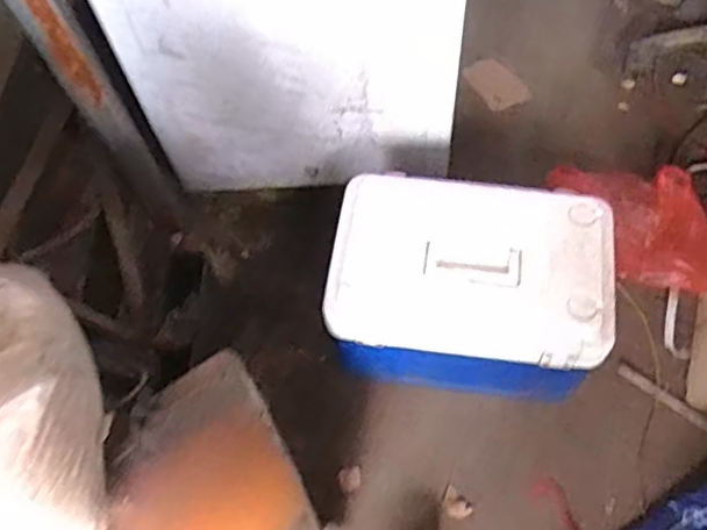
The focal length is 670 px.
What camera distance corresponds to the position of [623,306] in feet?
4.501

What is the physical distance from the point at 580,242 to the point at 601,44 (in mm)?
857

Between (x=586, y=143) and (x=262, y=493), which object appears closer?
(x=262, y=493)

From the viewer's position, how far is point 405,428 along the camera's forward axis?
51.47 inches

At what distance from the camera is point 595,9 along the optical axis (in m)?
1.739

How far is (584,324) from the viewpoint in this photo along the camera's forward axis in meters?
1.070

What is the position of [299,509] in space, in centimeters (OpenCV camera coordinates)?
(-9.5, 43.1, 118.3)

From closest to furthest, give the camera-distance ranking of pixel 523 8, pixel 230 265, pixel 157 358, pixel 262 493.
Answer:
pixel 262 493
pixel 157 358
pixel 230 265
pixel 523 8

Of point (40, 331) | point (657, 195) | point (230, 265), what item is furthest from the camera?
point (230, 265)

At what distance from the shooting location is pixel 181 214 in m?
1.514

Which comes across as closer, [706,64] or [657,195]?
[657,195]

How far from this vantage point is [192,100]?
1.273 metres

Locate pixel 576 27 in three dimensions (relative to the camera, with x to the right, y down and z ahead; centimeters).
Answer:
(58.3, -62.2, 173.3)

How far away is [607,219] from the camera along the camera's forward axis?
1139mm

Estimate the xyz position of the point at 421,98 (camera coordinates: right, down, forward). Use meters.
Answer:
(0.132, -0.323, 1.290)

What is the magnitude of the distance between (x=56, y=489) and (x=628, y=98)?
150.5cm

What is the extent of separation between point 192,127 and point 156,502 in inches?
28.46

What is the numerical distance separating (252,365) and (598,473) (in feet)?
2.388

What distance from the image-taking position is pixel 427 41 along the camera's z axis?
1.167 m

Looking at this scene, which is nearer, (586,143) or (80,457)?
(80,457)

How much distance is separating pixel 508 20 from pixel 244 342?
1.086 meters

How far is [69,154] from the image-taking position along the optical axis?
1.369 metres
